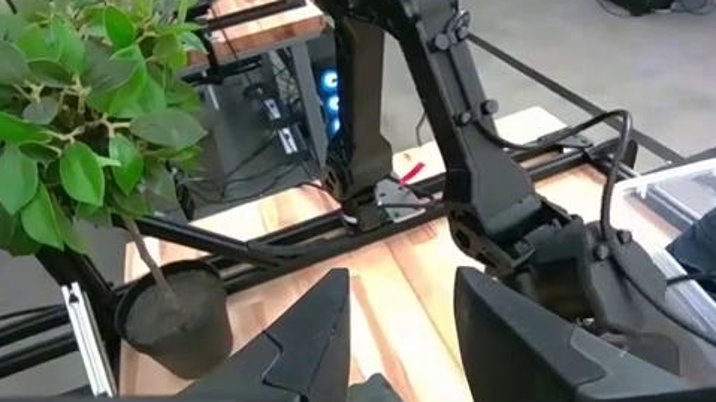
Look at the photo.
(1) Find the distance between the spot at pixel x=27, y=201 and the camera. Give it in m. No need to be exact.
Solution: 0.30
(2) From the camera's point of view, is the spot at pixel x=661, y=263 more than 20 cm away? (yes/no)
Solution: Yes.
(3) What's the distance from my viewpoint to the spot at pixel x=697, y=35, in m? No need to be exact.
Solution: 2.89
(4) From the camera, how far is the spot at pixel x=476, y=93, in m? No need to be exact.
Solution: 0.37
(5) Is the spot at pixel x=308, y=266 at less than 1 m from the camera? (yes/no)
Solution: Yes.
